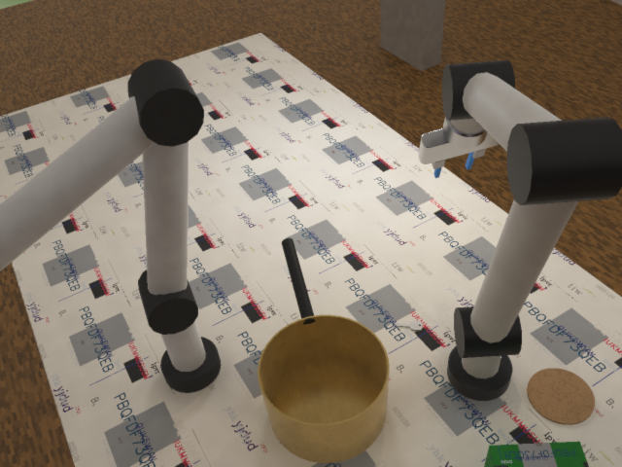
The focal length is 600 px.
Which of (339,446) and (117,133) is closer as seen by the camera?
(117,133)

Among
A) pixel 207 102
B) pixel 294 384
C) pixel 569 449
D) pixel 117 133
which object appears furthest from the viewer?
pixel 207 102

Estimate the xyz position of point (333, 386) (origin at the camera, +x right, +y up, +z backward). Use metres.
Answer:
(0.038, -0.258, -1.017)

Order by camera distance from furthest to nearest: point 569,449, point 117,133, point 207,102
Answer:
point 207,102, point 569,449, point 117,133

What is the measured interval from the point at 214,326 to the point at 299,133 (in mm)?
655

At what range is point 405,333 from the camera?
1.092m

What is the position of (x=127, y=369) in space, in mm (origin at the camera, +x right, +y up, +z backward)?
(-328, -243, -1081)

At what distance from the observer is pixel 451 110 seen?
33.21 inches

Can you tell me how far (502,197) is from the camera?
2411mm

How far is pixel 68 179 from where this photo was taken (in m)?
0.697

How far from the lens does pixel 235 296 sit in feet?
3.906

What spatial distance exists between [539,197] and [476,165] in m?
2.089

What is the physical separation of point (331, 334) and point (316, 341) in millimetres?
31

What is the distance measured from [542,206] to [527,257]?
98 millimetres

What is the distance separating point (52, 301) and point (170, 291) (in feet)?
1.485

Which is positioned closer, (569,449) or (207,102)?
(569,449)

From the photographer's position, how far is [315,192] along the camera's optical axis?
1.413 m

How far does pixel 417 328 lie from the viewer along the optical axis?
3.589ft

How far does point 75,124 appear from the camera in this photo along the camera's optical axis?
5.665 ft

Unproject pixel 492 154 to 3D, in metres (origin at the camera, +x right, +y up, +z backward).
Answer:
(0.790, 0.345, -2.631)

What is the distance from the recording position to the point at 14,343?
2.050m

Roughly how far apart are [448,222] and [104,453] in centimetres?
80.4
